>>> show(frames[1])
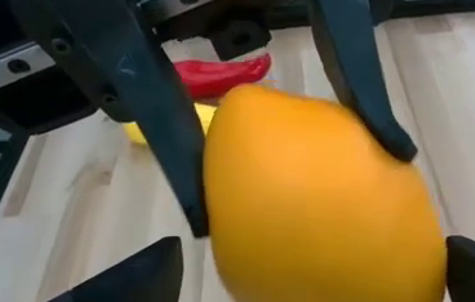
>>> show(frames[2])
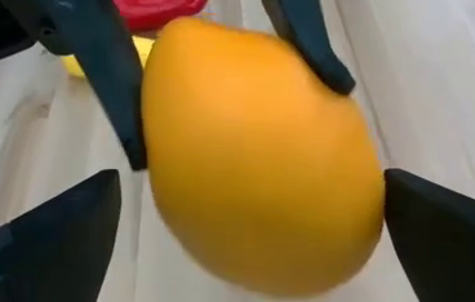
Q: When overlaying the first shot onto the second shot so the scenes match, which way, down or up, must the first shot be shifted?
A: up
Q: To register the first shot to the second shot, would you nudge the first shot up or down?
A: up
